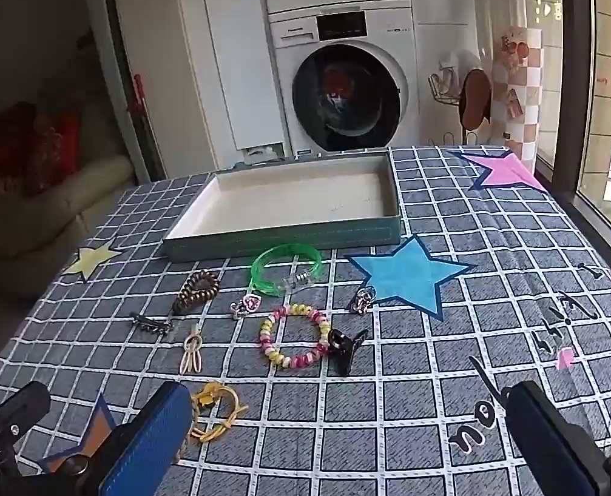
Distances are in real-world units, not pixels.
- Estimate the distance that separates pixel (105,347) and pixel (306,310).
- 8.9 inches
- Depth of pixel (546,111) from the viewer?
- 43.3 inches
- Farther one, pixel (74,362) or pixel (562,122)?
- pixel (562,122)
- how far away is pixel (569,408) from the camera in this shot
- 7.9 inches
